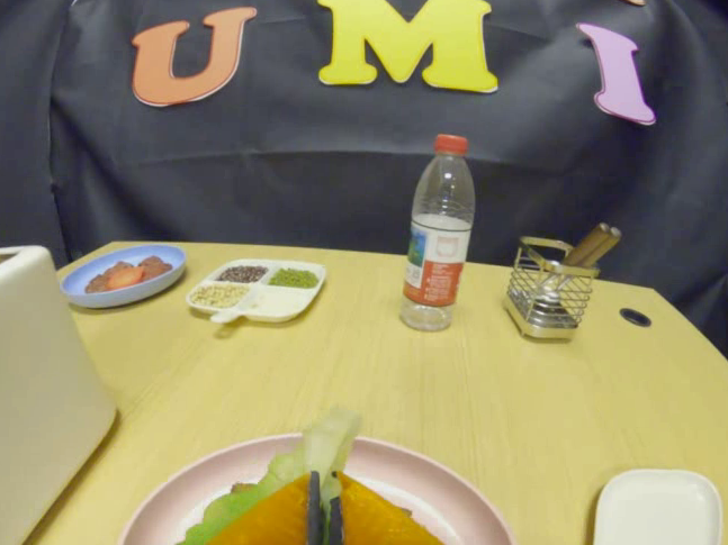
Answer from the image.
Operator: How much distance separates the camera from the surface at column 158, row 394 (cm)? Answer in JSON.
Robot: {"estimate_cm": 25.7}
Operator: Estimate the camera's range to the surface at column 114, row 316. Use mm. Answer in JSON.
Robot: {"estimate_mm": 384}
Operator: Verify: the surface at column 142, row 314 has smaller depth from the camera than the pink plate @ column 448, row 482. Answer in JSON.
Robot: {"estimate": false}
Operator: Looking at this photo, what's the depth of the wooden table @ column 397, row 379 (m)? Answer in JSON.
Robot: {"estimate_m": 0.309}
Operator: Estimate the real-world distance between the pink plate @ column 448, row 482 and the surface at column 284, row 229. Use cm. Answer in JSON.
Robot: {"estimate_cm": 66.0}
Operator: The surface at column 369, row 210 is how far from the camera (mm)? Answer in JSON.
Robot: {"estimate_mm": 725}
